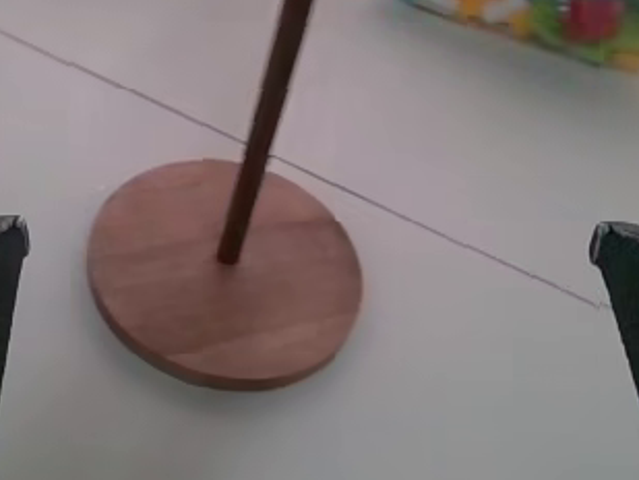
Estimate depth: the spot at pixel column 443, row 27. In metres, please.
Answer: Estimated at 0.519 m.
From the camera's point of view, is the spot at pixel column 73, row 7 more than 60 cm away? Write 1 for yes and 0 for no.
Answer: 0
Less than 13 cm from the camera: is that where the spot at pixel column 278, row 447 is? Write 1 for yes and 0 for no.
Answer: 0
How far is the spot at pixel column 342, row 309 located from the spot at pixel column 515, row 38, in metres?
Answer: I'd say 0.290 m.
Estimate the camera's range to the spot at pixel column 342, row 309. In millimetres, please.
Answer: Maybe 315 mm.
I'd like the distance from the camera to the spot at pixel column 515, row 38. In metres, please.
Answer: 0.533 m or so.
